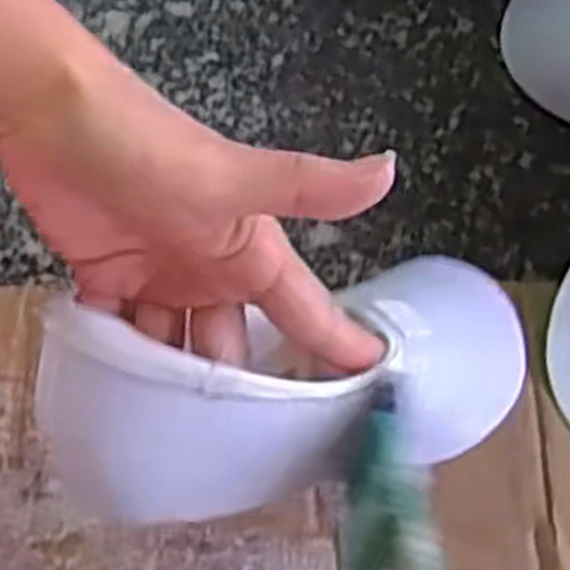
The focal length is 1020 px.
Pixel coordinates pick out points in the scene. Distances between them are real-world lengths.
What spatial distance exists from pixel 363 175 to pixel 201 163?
0.044 m

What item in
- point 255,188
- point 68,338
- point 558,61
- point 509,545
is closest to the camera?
point 255,188

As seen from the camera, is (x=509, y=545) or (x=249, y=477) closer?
(x=249, y=477)

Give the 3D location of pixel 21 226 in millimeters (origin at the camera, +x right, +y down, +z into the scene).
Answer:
(-111, -25, 434)

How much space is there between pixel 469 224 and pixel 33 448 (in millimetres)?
201

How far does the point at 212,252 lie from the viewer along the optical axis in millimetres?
301

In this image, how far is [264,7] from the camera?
0.467 metres

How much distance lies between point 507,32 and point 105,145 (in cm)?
25.2

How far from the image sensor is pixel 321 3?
1.544 ft

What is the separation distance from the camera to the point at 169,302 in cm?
32.7

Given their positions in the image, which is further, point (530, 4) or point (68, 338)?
point (530, 4)

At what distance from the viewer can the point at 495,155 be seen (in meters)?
0.450

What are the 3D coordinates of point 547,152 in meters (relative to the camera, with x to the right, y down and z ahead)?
(0.117, -0.059, 0.451)

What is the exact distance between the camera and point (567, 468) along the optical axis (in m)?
0.404

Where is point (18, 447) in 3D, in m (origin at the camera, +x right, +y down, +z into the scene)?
(-0.102, 0.062, 0.402)

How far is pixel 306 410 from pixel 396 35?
0.734 feet

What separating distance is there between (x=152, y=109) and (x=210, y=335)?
7.6 cm

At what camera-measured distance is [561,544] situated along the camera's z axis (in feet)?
1.298

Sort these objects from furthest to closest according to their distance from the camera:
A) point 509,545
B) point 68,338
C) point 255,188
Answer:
point 509,545
point 68,338
point 255,188

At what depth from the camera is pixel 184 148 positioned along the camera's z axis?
0.908 ft

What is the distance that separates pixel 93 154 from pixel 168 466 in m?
0.094

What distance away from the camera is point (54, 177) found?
30.0 cm

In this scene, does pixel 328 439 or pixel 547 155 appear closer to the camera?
pixel 328 439
